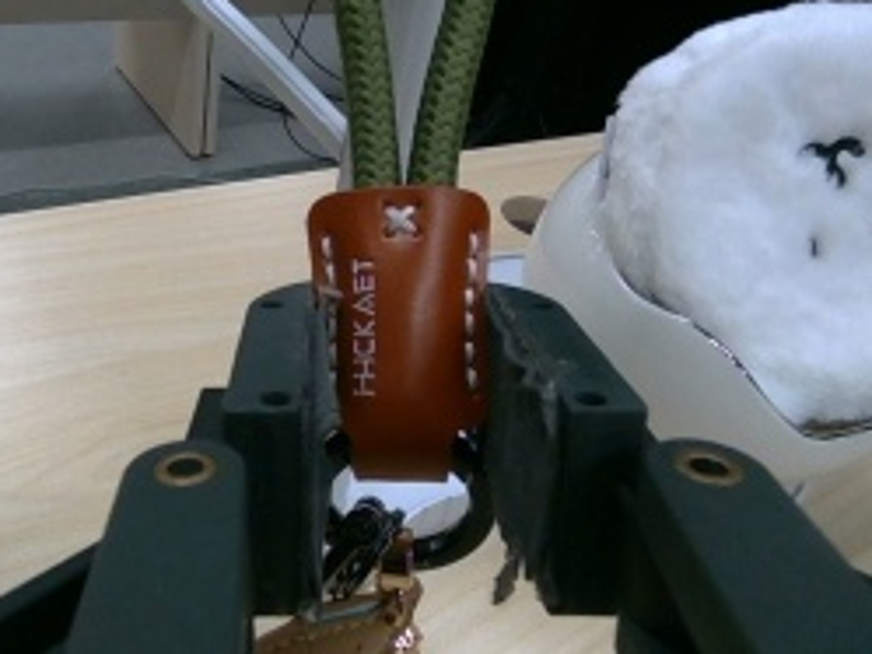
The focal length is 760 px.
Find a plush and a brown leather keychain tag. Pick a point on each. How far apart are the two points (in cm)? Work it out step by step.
Plush: at (831, 201), depth ≈ 22.9 cm
Brown leather keychain tag: at (397, 236), depth ≈ 9.8 cm
Offset across the image ≈ 14.5 cm
Depth offset = 22.9 - 9.8 = 13.1 cm
Total distance = √(offset across the image² + depth offset²) = √(14.5² + 13.1²) = 19.5 cm
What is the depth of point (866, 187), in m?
0.232
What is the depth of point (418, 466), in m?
0.096
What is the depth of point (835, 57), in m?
0.224
